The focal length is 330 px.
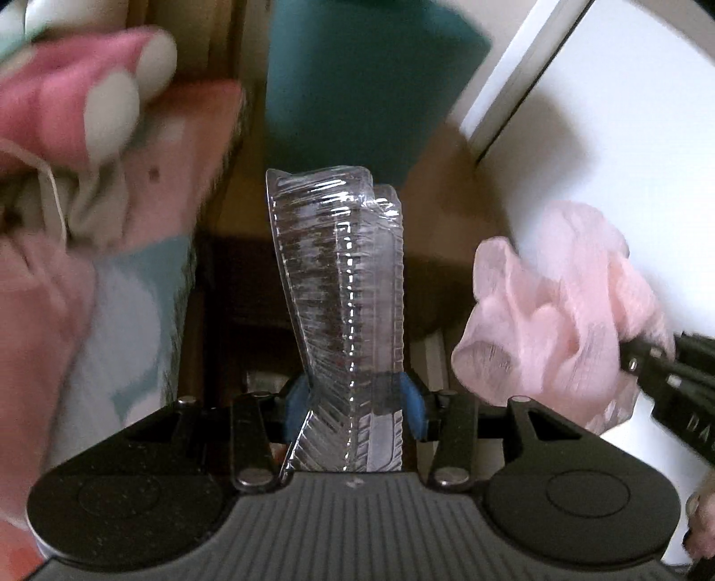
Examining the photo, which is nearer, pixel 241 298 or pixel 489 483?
pixel 489 483

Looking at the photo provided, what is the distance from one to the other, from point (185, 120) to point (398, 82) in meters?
0.35

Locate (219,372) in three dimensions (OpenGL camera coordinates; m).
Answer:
(-0.286, -0.143, -0.657)

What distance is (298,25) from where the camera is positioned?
20.1cm

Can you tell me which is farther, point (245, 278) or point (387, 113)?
point (245, 278)

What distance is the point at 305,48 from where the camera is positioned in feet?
0.72

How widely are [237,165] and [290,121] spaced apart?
0.513ft

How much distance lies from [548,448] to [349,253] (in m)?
0.09

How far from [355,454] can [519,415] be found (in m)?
0.07

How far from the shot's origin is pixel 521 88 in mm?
486

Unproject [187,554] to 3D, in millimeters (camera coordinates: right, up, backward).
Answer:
(-26, -39, -36)

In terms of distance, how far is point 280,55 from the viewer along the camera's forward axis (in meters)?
0.24

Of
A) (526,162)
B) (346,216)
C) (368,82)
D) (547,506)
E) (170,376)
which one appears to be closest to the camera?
(547,506)

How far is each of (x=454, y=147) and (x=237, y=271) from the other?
472 millimetres

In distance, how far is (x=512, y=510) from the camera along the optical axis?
0.149 feet

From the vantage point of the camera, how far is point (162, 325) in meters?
0.32

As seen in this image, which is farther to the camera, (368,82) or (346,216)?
(368,82)

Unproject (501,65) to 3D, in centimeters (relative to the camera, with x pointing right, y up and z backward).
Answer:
(30.2, 48.9, -48.6)

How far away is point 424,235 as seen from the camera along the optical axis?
45.9 cm

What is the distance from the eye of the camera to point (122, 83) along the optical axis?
22.0cm

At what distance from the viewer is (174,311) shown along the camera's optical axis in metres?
0.34

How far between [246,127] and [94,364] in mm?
402

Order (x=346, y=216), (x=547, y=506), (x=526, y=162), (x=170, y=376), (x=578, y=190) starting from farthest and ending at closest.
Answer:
(x=526, y=162) > (x=578, y=190) > (x=170, y=376) > (x=346, y=216) > (x=547, y=506)
